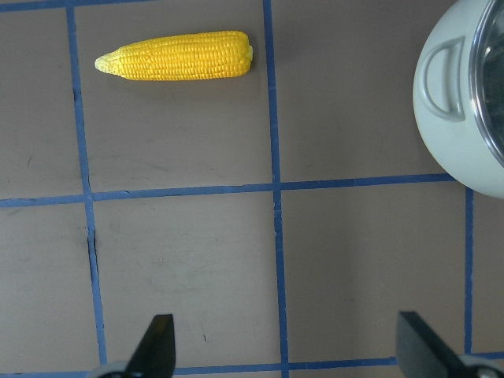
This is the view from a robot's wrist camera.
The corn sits 333 millimetres from the gripper's fingertips.
